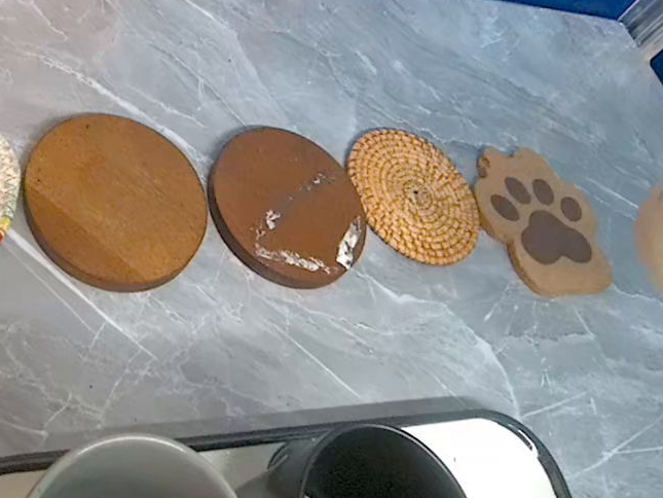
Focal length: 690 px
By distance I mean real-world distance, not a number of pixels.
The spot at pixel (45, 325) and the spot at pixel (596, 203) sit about 47 cm from each other.
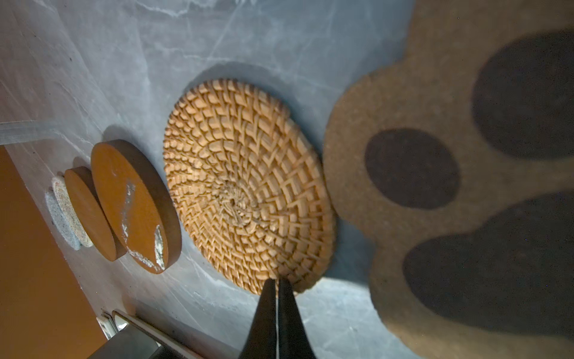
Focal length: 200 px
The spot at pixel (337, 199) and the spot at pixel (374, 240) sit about 2 cm from each other.
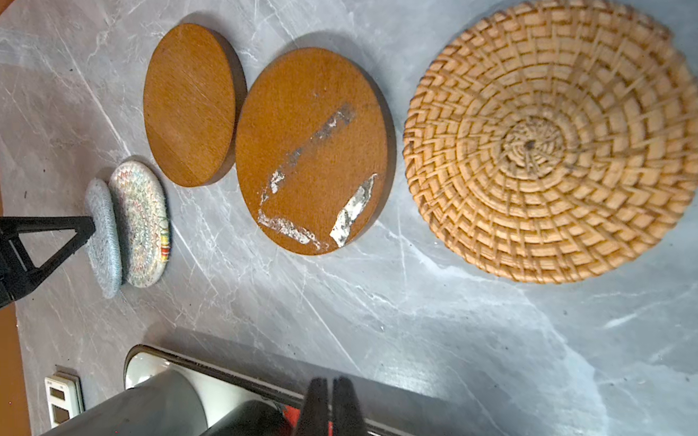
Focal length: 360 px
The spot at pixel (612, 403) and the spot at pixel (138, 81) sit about 37 cm from each other.
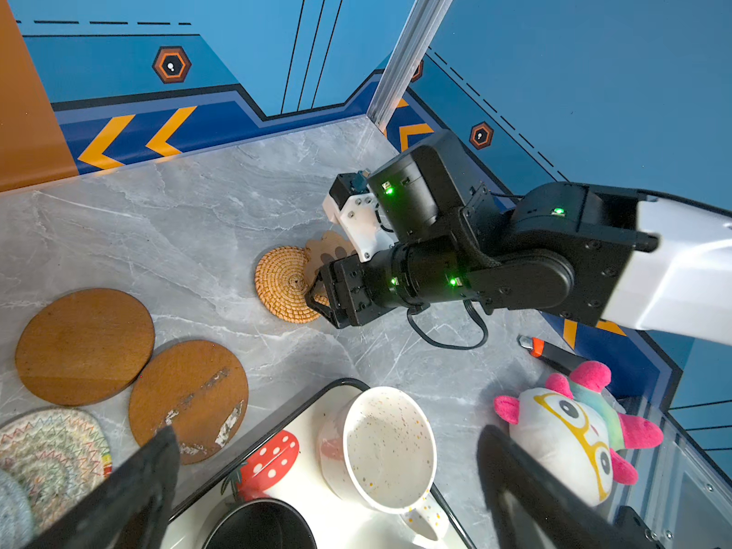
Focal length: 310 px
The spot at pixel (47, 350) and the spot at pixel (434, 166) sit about 37 cm from each other.
